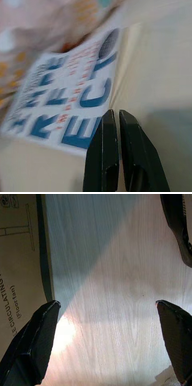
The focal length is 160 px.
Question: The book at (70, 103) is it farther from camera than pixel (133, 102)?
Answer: yes

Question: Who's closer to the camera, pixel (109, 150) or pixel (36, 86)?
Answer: pixel (109, 150)

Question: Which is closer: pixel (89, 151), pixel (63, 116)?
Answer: pixel (89, 151)

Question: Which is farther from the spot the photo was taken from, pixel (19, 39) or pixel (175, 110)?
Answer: pixel (19, 39)

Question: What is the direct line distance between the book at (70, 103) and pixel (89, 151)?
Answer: about 0.088 metres

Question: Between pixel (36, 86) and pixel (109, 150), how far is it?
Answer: about 0.194 metres

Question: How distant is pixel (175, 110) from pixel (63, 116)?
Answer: about 0.095 metres

